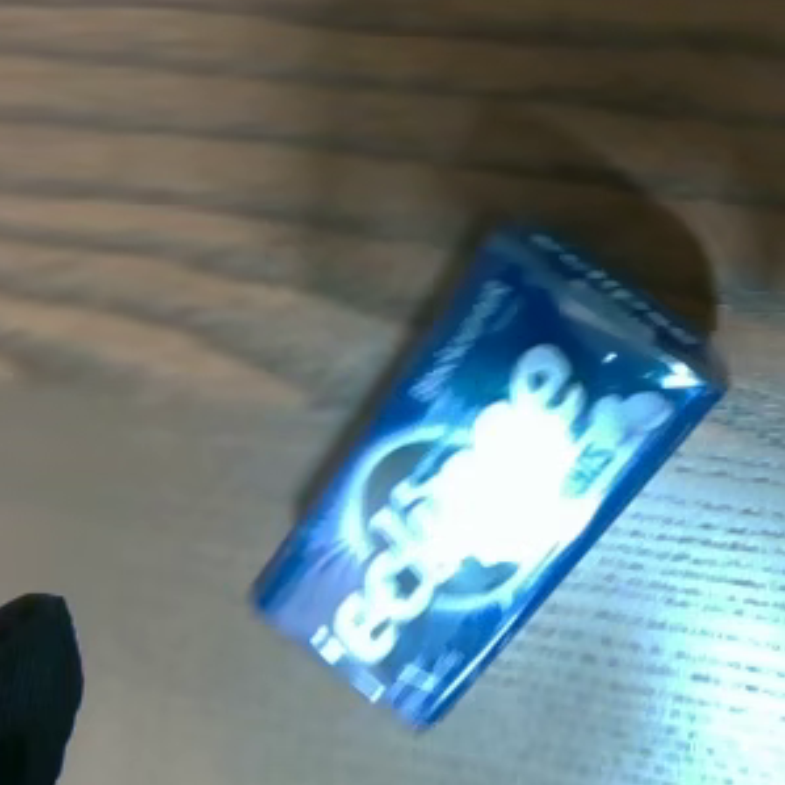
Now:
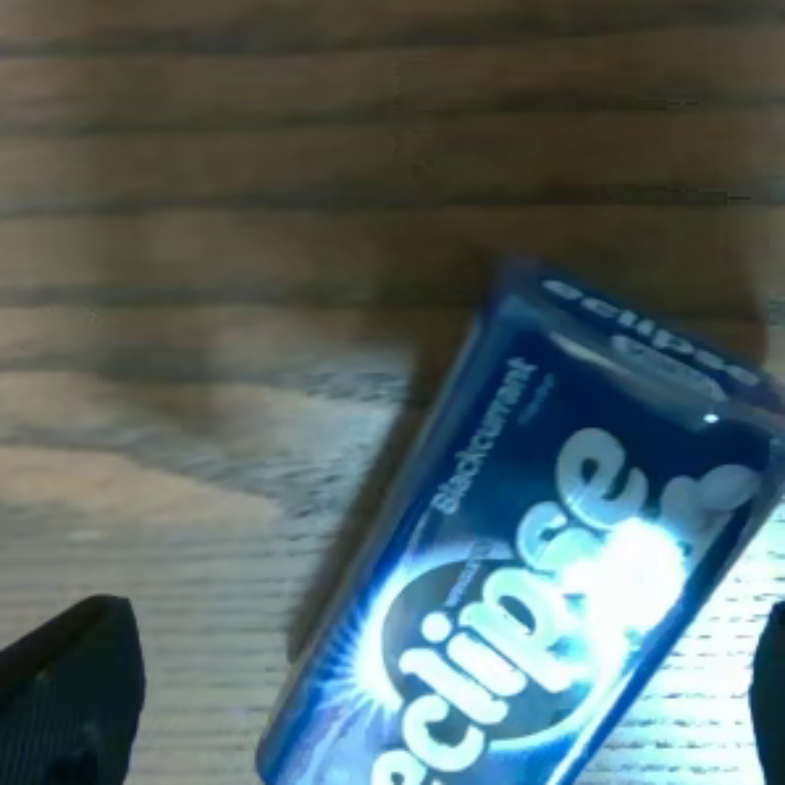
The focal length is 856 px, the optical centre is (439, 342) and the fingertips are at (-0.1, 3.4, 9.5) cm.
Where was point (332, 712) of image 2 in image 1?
[314, 555]
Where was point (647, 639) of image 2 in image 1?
[569, 533]
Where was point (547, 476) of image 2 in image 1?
[506, 380]
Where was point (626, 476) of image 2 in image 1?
[567, 389]
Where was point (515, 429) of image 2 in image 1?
[486, 337]
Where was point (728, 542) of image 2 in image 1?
[646, 464]
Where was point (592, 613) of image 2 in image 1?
[525, 499]
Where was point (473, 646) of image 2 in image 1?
[431, 513]
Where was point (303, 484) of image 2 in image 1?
[326, 380]
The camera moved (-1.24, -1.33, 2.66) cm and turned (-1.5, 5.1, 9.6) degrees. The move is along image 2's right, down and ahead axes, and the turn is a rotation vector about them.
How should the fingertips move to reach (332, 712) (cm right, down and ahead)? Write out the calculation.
Same point in image 1: (314, 555)
Lens distortion: small
Corrected for the turn = (314, 555) rotated by (1.5, -5.1, -9.6) degrees = (272, 559)
Parallax in y = 559 - 712 = -153 px
Pixels from centre = 559 - 342 = 217 px
Depth = (focal length * move down - pixels from centre * move ahead) / parallax = (856 * (-1.33) - 217 * 2.66) / (-153) = (-1138.48 - 577.22) / (-153) = -1715.7 / (-153) = 11.2 cm
Right of the camera = (x - centre x) * depth / focal length = (332 - 439) * 11.2 / 856 = -1.4 cm
Down from the camera = (y - centre y) * depth / focal length = (712 - 342) * 11.2 / 856 = 4.8 cm
Offset = (right, down, depth) - fingertips = (-1.4, 4.8, 11.2) - (-0.1, 3.4, 9.5) = (-1.3, 1.4, 1.7) cm
Would the fingertips close on that exact spot? no
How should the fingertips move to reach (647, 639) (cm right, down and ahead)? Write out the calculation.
Same point in image 1: (569, 533)
Lens distortion: small
Corrected for the turn = (569, 533) rotated by (1.5, -5.1, -9.6) degrees = (519, 490)
Parallax in y = 490 - 639 = -149 px
Pixels from centre = 490 - 342 = 148 px
Depth = (focal length * move down - pixels from centre * move ahead) / parallax = (856 * (-1.33) - 148 * 2.66) / (-149) = (-1138.48 - 393.68) / (-149) = -1532.16 / (-149) = 10.3 cm
Right of the camera = (x - centre x) * depth / focal length = (647 - 439) * 10.3 / 856 = 2.5 cm
Down from the camera = (y - centre y) * depth / focal length = (639 - 342) * 10.3 / 856 = 3.6 cm
Offset = (right, down, depth) - fingertips = (2.5, 3.6, 10.3) - (-0.1, 3.4, 9.5) = (2.6, 0.2, 0.8) cm
Would the fingertips close on that exact spot? maybe
